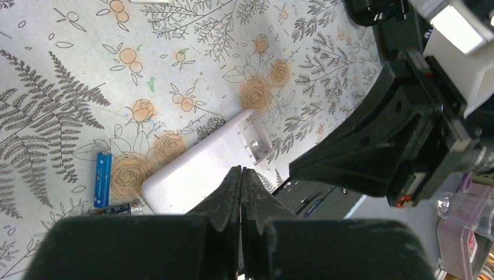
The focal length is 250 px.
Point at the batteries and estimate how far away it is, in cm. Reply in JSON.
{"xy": [103, 179], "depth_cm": 19.0}
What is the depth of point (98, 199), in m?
0.190
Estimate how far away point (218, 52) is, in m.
0.240
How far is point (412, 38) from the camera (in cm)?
33.4
